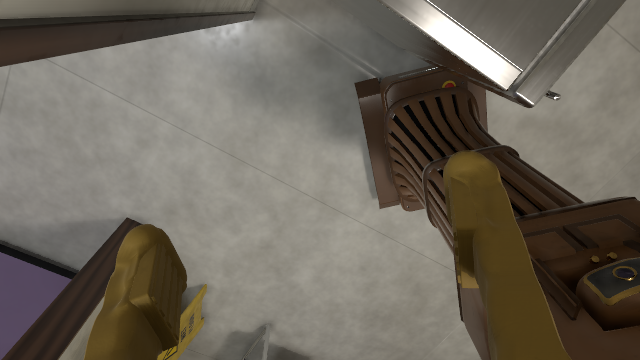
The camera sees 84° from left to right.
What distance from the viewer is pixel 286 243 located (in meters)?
1.74

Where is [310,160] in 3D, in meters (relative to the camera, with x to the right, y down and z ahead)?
(-0.041, -0.085, 1.556)

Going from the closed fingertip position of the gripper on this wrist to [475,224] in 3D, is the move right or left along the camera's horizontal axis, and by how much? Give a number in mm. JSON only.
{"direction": "right", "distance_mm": 45}

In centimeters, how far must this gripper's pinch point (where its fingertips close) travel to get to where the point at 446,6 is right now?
52.4

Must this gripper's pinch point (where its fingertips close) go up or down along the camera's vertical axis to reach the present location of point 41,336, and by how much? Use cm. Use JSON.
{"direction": "down", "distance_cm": 45.6}

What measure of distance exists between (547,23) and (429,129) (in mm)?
598

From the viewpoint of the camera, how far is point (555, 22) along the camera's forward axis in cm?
55.0

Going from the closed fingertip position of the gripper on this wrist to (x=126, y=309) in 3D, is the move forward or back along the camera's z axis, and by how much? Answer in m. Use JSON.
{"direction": "back", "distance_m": 0.037}

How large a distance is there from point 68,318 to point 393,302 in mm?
1445

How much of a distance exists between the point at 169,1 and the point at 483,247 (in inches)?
21.72

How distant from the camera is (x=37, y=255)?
5.694 ft

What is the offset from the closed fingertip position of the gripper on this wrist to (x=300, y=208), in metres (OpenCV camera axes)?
(-0.086, 0.117, 1.523)

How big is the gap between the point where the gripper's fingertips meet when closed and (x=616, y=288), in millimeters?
495

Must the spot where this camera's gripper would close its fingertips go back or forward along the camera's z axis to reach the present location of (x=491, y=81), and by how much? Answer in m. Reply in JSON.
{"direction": "forward", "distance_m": 0.454}

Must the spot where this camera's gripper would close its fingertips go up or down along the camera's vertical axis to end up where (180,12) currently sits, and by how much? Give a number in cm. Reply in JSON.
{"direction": "up", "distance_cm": 28.0}

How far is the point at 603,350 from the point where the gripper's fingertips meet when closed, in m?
0.46

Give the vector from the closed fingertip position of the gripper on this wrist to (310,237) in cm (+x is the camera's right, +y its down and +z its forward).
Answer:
(-4.1, 26.3, 159.4)

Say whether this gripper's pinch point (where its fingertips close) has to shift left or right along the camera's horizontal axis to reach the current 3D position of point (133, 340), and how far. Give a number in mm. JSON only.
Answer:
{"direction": "left", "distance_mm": 43}

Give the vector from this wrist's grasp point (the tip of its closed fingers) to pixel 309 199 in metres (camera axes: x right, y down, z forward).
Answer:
(-0.043, 0.074, 1.504)

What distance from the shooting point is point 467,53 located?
566 mm
